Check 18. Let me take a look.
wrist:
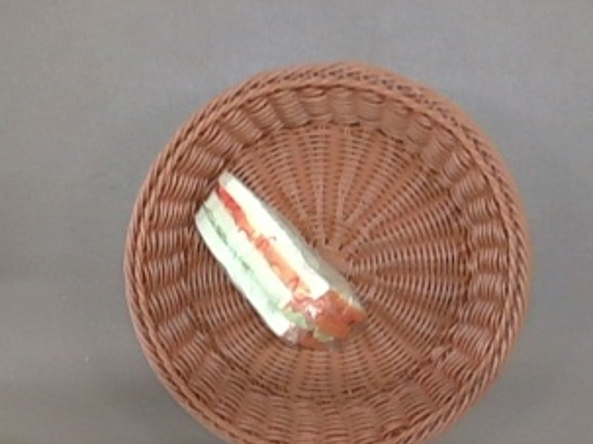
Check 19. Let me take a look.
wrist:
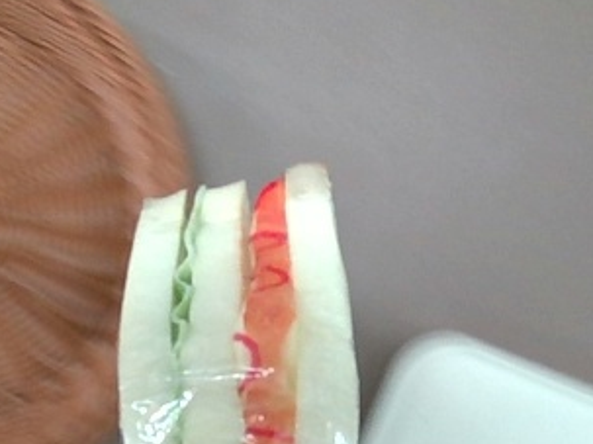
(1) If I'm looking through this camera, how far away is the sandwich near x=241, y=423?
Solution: Around 13.0 cm
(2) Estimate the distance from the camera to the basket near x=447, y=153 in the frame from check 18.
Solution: Around 56.3 cm
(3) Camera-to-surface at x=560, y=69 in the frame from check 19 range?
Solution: Around 42.5 cm
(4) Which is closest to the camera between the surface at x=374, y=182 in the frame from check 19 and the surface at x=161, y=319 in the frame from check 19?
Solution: The surface at x=161, y=319 in the frame from check 19
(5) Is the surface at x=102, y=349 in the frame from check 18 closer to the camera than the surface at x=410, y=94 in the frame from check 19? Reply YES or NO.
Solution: NO
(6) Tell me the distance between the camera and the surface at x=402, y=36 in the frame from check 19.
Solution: Around 42.5 cm
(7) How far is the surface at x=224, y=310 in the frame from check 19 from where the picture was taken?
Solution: Around 14.5 cm
